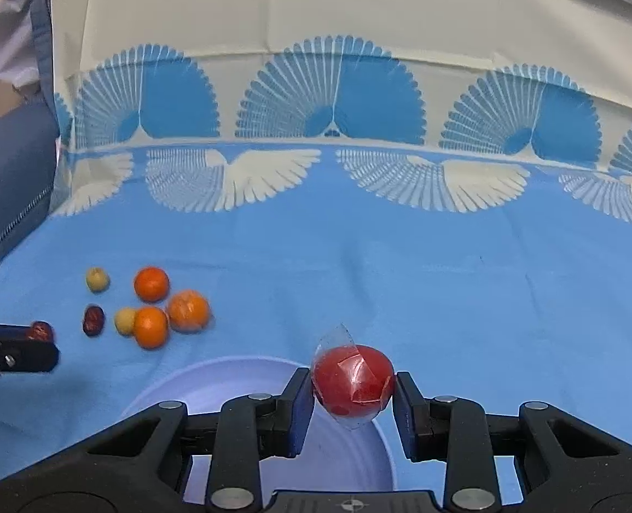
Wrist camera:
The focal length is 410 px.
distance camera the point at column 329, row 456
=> about 0.248 metres
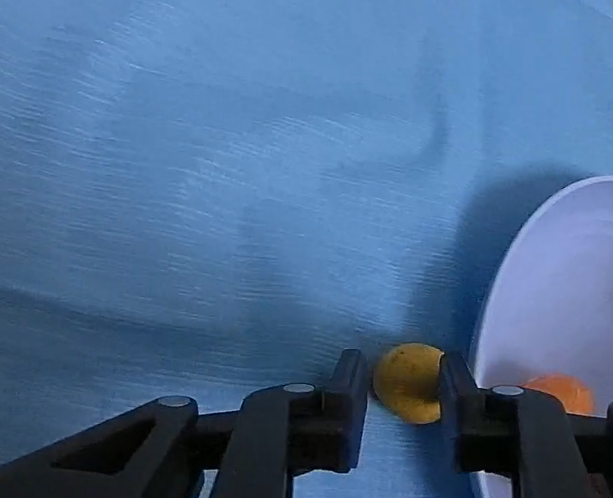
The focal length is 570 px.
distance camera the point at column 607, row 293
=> about 0.227 metres
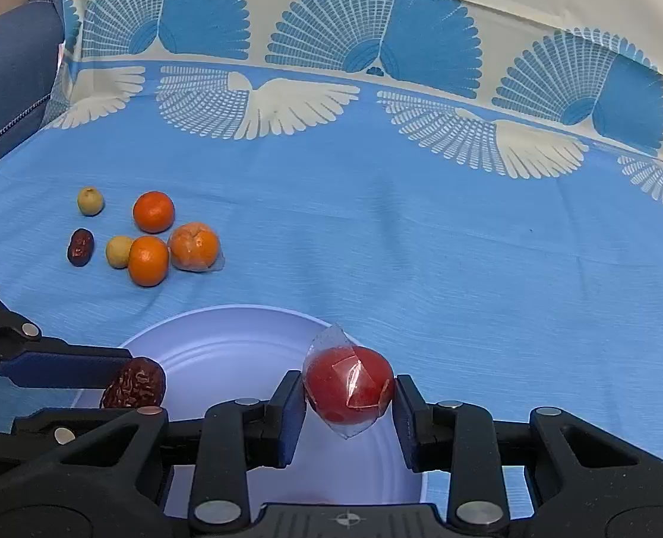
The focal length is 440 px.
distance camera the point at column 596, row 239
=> about 0.377 metres
